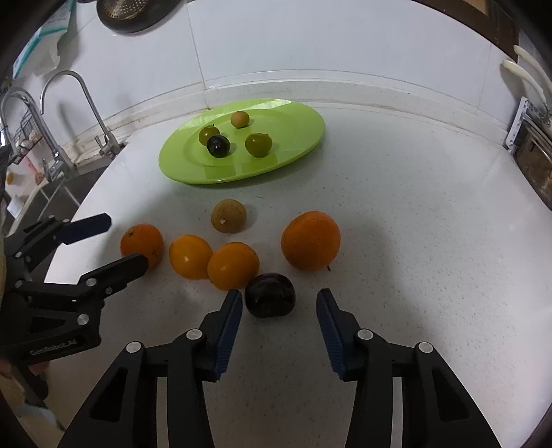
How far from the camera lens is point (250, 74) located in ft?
1.001

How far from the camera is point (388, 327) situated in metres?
0.121

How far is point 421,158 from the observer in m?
0.220

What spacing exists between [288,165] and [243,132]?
10.1 centimetres

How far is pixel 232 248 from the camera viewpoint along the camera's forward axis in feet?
0.442

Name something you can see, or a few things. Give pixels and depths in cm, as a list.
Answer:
- dark plum [270,295]: 11.9 cm
- brownish fruit [228,215]: 15.9 cm
- green plate [186,168]: 21.7 cm

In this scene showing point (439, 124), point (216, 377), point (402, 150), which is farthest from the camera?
point (439, 124)

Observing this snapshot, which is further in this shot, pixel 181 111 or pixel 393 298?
pixel 181 111

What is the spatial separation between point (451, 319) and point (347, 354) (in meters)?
0.118

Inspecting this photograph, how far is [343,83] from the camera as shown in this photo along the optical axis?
0.955ft

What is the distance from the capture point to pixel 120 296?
0.485ft

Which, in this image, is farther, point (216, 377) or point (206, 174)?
point (206, 174)

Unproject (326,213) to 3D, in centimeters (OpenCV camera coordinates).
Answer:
(4.1, -2.0, 18.0)

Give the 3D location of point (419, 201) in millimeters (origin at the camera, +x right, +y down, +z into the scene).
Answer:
(142, -36, 180)

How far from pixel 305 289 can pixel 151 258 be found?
123 millimetres

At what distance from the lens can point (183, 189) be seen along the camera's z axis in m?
0.218

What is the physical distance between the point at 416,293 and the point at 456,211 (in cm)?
12.0

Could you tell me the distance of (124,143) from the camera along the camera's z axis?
35.0 cm
